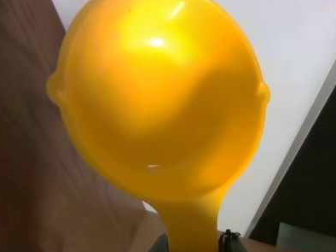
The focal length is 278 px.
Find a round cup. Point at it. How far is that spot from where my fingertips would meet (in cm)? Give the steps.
Where the fingertips would meet: at (197, 250), depth ≈ 9.5 cm
Round cup: at (157, 93), depth ≈ 9.6 cm
Forward = object depth - fingertip depth = 9.6 - 9.5 = 0.1 cm
Right of the fingertips ≈ -1.4 cm
Down from the fingertips ≈ -5.4 cm
Straight-line distance = √(forward² + right² + down²) = √(0.1² + (-1.4)² + (-5.4)²) = 5.6 cm
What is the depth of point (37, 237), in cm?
44.7
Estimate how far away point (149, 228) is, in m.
0.97
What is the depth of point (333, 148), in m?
0.79
